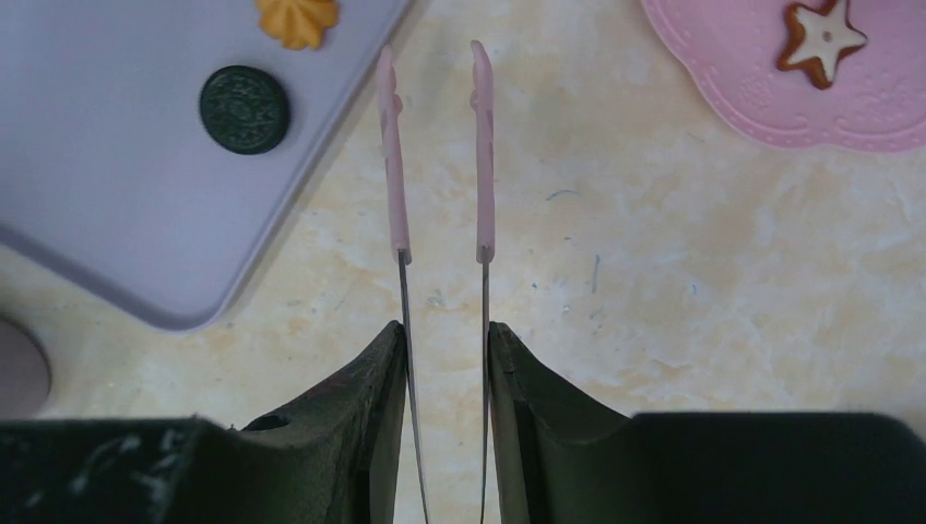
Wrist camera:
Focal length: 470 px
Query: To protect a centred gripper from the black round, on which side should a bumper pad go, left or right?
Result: left
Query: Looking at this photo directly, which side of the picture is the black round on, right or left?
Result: left
